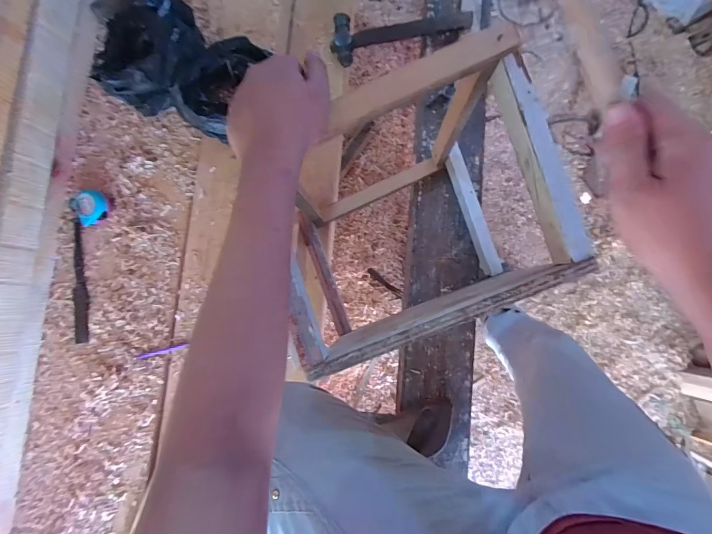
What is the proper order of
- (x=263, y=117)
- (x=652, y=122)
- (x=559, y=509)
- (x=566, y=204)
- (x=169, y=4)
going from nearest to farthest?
(x=652, y=122) → (x=263, y=117) → (x=566, y=204) → (x=559, y=509) → (x=169, y=4)

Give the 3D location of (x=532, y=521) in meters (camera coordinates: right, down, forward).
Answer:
(0.195, 0.281, 0.391)

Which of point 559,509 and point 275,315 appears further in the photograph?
point 559,509

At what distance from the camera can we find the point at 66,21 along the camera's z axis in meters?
0.664

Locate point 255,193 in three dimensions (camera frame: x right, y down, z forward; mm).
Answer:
(-88, -64, 309)

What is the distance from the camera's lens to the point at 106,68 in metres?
0.629

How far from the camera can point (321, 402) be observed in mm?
489

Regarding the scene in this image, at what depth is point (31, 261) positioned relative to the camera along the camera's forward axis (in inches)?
25.59

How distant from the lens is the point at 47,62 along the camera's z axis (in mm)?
646

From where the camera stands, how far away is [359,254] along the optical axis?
3.129ft

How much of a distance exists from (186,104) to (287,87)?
1.222 ft

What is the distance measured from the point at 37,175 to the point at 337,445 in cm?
69.4

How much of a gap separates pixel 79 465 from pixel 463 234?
82.3 centimetres

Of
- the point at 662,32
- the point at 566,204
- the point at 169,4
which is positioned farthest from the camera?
the point at 662,32

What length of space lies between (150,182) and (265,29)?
380mm

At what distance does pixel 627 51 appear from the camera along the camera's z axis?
115.8 centimetres

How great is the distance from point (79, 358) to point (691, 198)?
34.91 inches

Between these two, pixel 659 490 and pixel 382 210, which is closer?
pixel 659 490

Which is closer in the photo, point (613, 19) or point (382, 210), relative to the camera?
point (382, 210)

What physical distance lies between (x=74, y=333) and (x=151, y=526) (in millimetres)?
629

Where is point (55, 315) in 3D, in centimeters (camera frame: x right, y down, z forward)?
(-58.6, 9.5, 69.0)

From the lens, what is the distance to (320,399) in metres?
0.494

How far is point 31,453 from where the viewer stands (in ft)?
2.094
